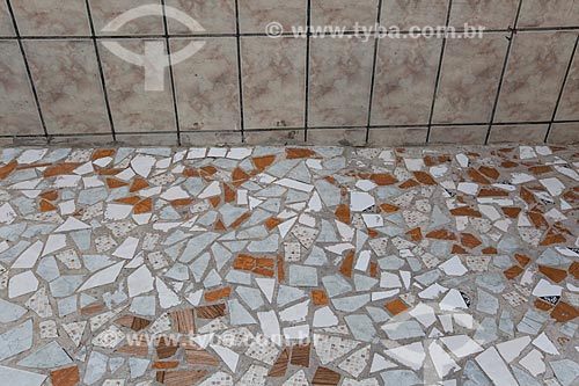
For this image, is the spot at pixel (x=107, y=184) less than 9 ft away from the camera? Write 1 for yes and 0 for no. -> 1
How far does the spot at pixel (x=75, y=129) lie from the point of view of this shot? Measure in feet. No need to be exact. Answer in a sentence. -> The estimated depth of the spot at pixel (x=75, y=129) from the camera is 6 ft.
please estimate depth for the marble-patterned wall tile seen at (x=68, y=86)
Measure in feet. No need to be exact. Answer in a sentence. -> The camera is separated from the marble-patterned wall tile seen at (x=68, y=86) by 5 ft.
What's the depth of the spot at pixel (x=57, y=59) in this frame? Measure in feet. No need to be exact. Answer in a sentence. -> Along the camera's viewing axis, the spot at pixel (x=57, y=59) is 5 ft out.
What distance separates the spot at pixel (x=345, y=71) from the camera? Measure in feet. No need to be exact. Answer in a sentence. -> The photo places the spot at pixel (x=345, y=71) at a depth of 6 ft.
